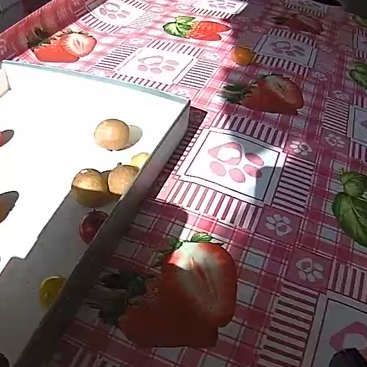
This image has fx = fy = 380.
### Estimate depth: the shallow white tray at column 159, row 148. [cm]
27 centimeters

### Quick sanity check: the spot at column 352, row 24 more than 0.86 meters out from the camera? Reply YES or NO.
NO

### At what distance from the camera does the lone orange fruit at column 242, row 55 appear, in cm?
42 centimeters

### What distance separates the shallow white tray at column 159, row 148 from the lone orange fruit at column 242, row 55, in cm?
21 centimeters

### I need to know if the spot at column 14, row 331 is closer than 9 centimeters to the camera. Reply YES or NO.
NO

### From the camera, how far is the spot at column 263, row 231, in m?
0.26 meters

